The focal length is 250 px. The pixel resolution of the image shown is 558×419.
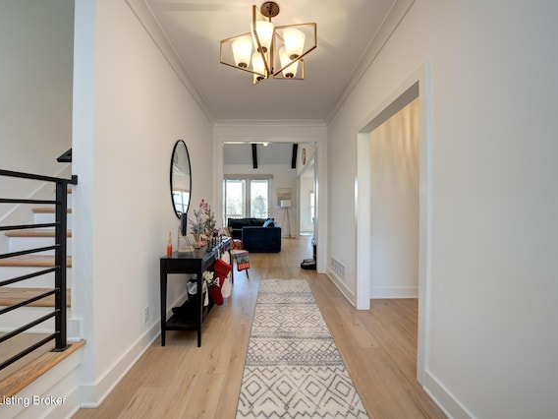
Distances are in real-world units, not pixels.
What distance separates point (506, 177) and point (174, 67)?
2948 mm

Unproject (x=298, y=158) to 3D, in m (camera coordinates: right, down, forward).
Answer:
(0.75, -2.03, 9.87)

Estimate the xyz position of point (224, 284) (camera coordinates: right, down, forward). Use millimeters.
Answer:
(-662, 904, 2959)

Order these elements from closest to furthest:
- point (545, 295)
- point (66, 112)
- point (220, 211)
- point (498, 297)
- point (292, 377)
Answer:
point (545, 295), point (498, 297), point (292, 377), point (66, 112), point (220, 211)

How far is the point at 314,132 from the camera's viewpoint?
15.5 ft

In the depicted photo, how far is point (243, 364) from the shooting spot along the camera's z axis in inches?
74.4

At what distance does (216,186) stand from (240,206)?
18.3 ft

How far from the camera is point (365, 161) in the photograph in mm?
2966

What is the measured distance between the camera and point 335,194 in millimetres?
4138

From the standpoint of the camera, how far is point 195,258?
2.16m

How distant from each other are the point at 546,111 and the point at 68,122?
12.4 feet

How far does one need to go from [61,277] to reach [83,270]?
106 millimetres

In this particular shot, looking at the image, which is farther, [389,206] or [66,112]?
[389,206]

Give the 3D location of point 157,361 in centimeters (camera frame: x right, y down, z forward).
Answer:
(-95, 118, 189)

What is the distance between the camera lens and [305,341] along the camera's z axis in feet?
7.33

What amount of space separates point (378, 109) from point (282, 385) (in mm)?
2445

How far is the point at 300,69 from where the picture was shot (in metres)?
2.88

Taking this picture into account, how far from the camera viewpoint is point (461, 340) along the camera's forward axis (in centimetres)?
137

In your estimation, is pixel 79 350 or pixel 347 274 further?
pixel 347 274

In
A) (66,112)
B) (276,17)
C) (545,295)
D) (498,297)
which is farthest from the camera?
(66,112)

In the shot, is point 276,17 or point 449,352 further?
point 276,17

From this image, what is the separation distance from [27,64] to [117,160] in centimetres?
176

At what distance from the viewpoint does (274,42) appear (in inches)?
81.1
